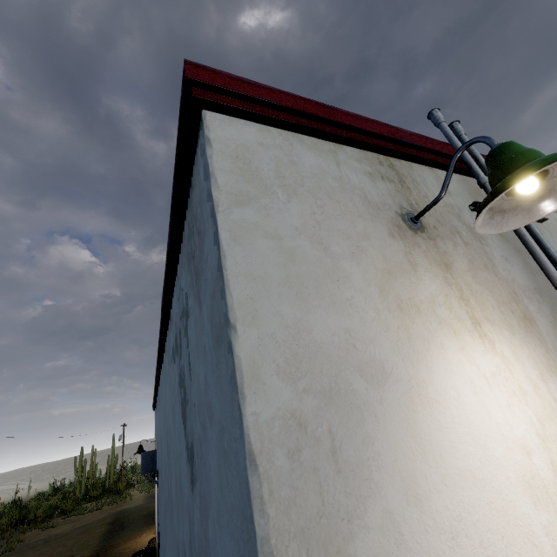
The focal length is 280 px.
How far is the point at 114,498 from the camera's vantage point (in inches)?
1187

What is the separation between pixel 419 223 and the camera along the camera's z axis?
165 centimetres

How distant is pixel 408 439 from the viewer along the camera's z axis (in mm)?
935

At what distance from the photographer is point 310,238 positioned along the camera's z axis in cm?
124

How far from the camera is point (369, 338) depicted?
42.8 inches

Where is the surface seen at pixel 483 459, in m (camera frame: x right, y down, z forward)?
(0.74, 0.65, 1.01)

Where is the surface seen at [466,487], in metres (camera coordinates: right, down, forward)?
(0.62, 0.70, 0.93)

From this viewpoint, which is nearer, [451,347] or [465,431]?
[465,431]

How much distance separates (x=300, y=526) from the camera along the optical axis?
0.70m

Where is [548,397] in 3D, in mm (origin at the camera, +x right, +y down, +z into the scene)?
(1274, 560, 1312)

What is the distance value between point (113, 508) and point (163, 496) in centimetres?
2960

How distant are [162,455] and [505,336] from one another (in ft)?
19.9

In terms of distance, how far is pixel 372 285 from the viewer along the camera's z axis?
4.08 feet

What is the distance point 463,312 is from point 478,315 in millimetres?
107

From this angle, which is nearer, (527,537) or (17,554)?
(527,537)

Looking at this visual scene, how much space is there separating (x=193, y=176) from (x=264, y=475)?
1.57 meters

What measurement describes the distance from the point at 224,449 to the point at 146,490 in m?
44.7

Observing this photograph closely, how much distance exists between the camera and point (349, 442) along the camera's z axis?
0.86 m

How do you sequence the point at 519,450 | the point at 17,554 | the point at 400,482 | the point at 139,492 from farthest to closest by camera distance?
the point at 139,492, the point at 17,554, the point at 519,450, the point at 400,482

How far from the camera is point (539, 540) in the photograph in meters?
0.93

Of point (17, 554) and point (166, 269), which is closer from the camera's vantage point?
point (166, 269)

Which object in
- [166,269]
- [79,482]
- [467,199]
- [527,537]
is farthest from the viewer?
[79,482]

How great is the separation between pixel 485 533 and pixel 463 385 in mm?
465
